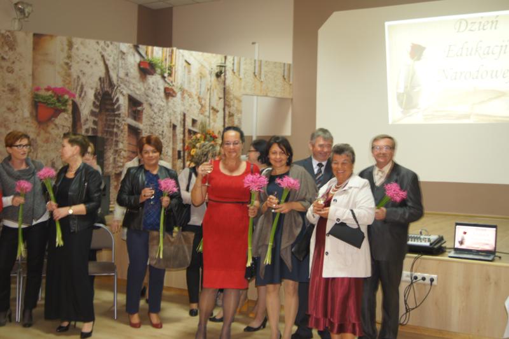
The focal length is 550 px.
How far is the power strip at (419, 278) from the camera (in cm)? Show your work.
Edges: (401, 276), (437, 280)
Real size ≈ 32.3 cm
Apparent size = √((437 − 401)² + (280 − 276)²) = 36 px
Distance = focal length × real size / apparent size = 550 × 32.3 / 36 = 493.5 cm
